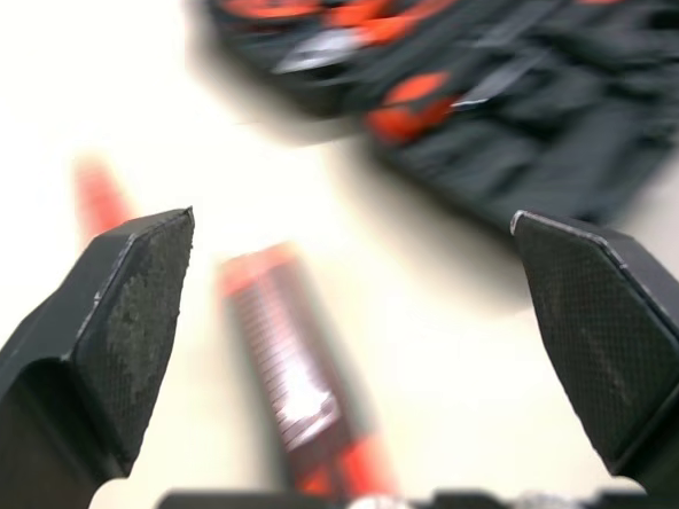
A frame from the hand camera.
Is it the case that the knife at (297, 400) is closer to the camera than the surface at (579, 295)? No.
